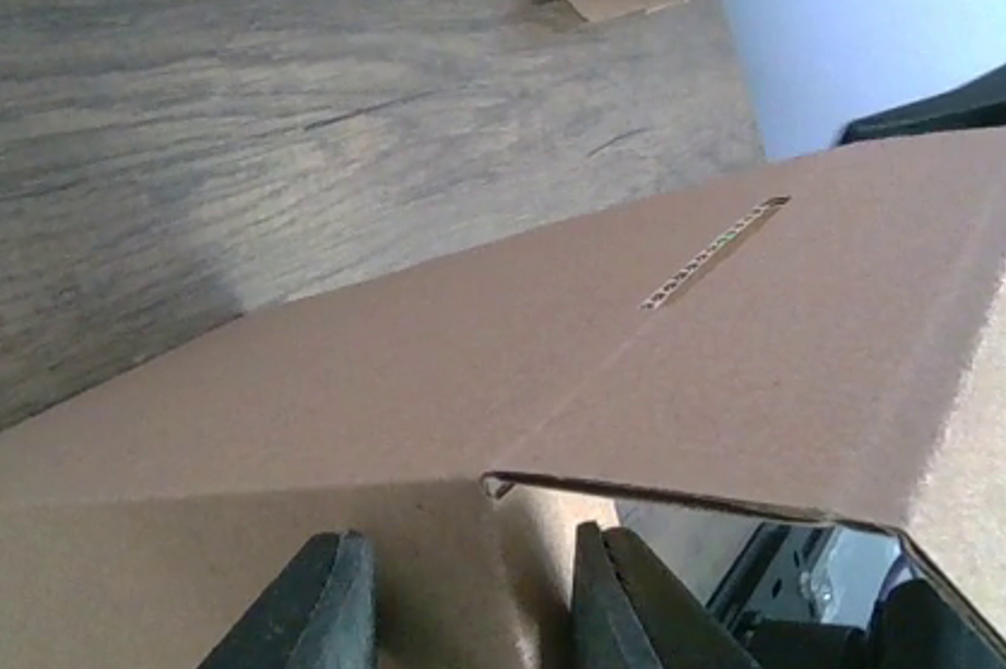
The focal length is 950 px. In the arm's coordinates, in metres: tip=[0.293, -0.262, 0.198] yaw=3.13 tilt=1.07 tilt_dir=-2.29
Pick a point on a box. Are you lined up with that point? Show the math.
Box: at (915, 340)
Where the gripper would land if it went straight down: (472, 585)
Error right in the image ≈ 0.019 m
Error up in the image ≈ 0.022 m
Image right, in the arm's axes = (cos(yaw), sin(yaw)) = (cos(3.13), sin(3.13)) = (-1.000, 0.012)
Image up, in the arm's axes = (-sin(yaw), cos(yaw)) = (-0.012, -1.000)
Move = error right · image right + error up · image up = 0.019 · (-1.000, 0.012) + 0.022 · (-0.012, -1.000) = (-0.019, -0.022) m
Target = tip + move = (0.293, -0.262) + (-0.019, -0.022) = (0.274, -0.284) m
Length of the move = √((-0.019)² + (-0.022)²) = 0.029 m
Lined up (within 0.02 m)? 0.029 ≥ 0.02, so no
